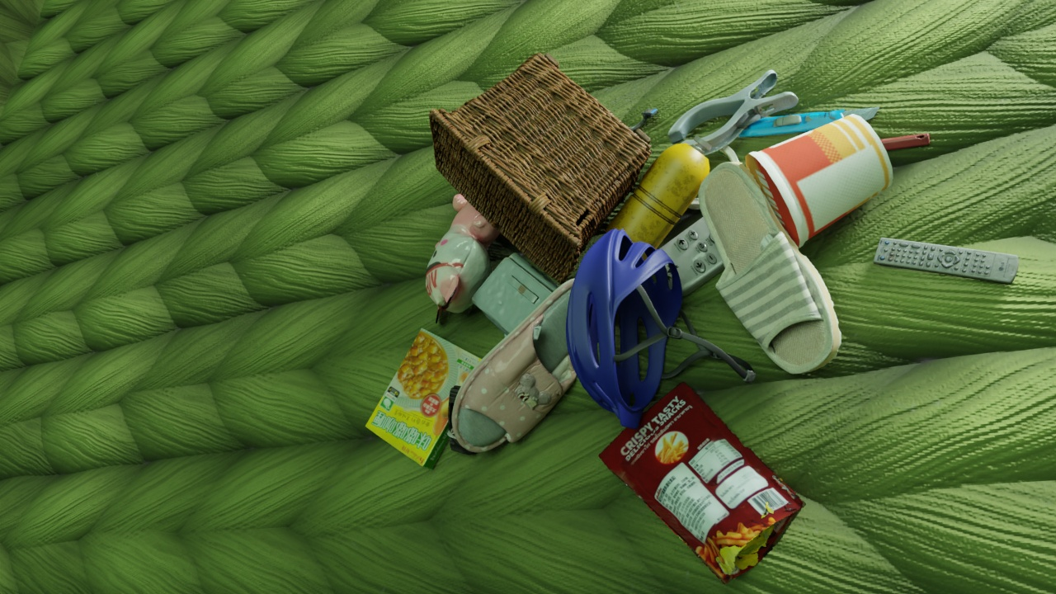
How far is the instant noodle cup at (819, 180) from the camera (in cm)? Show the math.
Edge pixels: (768, 202), (878, 136)
Real size ~ 14.8 cm
Apparent size = sqrt((878 - 768)**2 + (202 - 136)**2) = 128 px
Focal length ~ 760 px
Depth = focal length * real size / apparent size = 760 * 14.8 / 128 = 87.9 cm
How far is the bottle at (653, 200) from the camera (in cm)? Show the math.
Edge pixels: (697, 148), (631, 239)
Real size ~ 14.5 cm
Apparent size = sqrt((697 - 631)**2 + (239 - 148)**2) = 112 px
Depth = focal length * real size / apparent size = 760 * 14.5 / 112 = 98.4 cm
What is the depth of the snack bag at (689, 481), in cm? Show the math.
Edge pixels: (640, 418), (771, 549)
Real size ~ 20.5 cm
Apparent size = sqrt((771 - 640)**2 + (549 - 418)**2) = 185 px
Depth = focal length * real size / apparent size = 760 * 20.5 / 185 = 84.2 cm
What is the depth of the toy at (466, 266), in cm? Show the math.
Edge pixels: (480, 213), (437, 322)
Real size ~ 17.1 cm
Apparent size = sqrt((480 - 437)**2 + (322 - 213)**2) = 117 px
Depth = focal length * real size / apparent size = 760 * 17.1 / 117 = 111.1 cm
